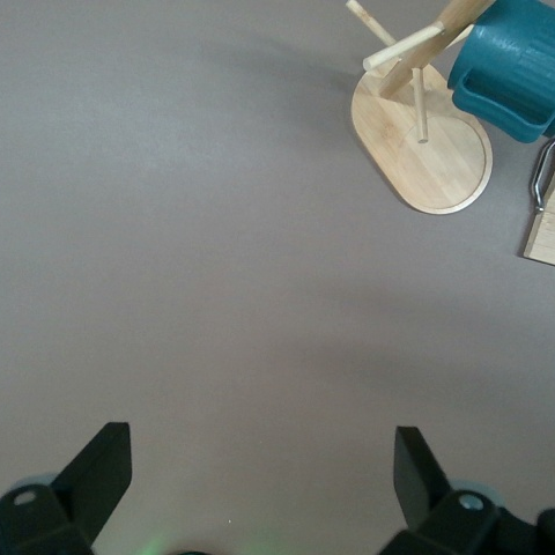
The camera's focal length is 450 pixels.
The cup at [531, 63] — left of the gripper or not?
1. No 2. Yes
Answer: 1. No
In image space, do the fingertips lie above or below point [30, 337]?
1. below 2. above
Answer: 1. below
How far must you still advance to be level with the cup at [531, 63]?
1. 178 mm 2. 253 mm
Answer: 1. 178 mm
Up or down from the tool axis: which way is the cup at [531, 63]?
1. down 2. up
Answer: 2. up
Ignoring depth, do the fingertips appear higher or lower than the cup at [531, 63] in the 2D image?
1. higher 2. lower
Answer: 2. lower
